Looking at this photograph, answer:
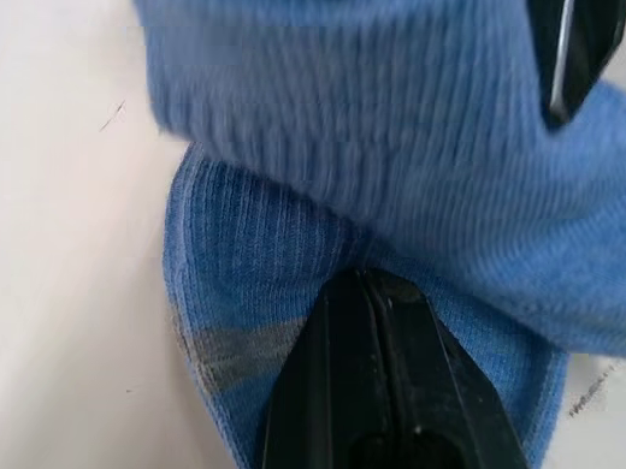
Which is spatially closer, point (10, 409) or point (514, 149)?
point (514, 149)

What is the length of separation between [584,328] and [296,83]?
5.6 centimetres

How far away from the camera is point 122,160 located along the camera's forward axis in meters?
0.12

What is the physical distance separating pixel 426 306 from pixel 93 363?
6.6cm

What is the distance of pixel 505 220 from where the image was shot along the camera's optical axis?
0.06 metres

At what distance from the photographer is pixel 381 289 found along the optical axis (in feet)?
0.28

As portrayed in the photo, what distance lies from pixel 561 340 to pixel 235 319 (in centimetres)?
5.4

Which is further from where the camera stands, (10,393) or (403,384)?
(10,393)

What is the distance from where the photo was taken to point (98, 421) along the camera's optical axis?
0.297 feet

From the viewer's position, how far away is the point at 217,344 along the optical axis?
0.08 metres

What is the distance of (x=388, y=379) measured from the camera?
0.06m

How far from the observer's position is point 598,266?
0.222 feet

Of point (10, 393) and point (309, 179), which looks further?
point (10, 393)

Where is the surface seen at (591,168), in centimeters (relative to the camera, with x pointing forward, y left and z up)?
(6.1, -3.6, 0.9)

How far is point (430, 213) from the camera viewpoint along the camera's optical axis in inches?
2.44

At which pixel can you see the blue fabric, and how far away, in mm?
(295, 250), 85 mm

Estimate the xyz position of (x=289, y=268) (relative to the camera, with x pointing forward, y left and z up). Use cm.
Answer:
(8.7, 0.4, -0.6)

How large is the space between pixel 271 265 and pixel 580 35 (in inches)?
2.28
